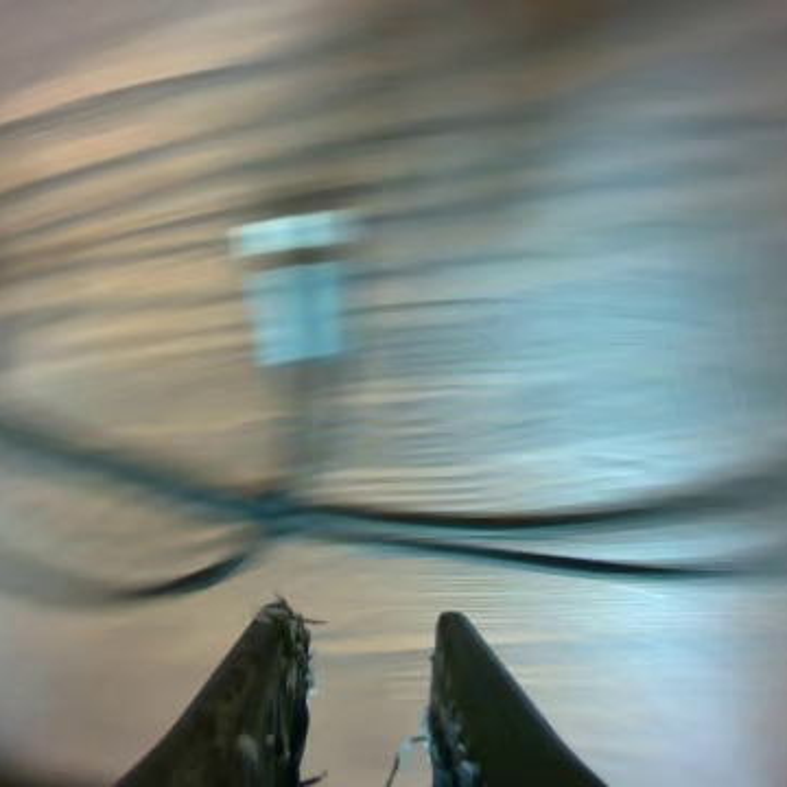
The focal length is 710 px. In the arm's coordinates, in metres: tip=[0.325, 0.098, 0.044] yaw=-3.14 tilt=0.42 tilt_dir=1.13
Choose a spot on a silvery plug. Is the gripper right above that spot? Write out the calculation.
Silvery plug: pixel (296, 278)
Going straight down, the gripper lands at: (430, 384)
Gap right in the image ≈ -0.024 m
Gap up in the image ≈ 0.020 m
Image right, in the arm's axes = (cos(yaw), sin(yaw)) = (cos(-3.14), sin(-3.14)) = (-1.000, -0.002)
Image up, in the arm's axes = (-sin(yaw), cos(yaw)) = (0.002, -1.000)
Move = gap right · image right + gap up · image up = -0.024 · (-1.000, -0.002) + 0.020 · (0.002, -1.000) = (0.024, -0.020) m
New position = tip + move = (0.325, 0.098) + (0.024, -0.020) = (0.349, 0.078) m
Length of the move = √(0.024² + (-0.020)²) = 0.031 m
Lined up (within 0.02 m)? 0.031 ≥ 0.02, so no
